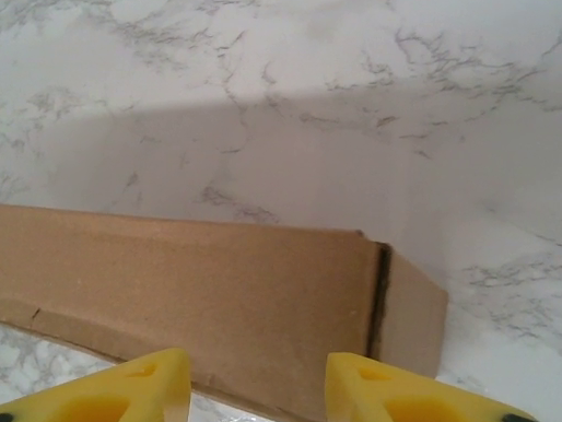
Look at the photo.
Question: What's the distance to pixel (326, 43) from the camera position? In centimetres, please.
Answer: 31.6 centimetres, roughly.

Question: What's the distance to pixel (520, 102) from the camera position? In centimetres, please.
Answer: 25.5 centimetres, roughly.

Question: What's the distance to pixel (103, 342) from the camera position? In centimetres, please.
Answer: 15.0 centimetres, roughly.

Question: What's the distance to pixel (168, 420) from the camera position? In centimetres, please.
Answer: 7.5 centimetres, roughly.

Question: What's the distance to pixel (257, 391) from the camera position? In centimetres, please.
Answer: 12.6 centimetres, roughly.

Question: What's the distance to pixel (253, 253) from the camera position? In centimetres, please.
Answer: 13.4 centimetres, roughly.

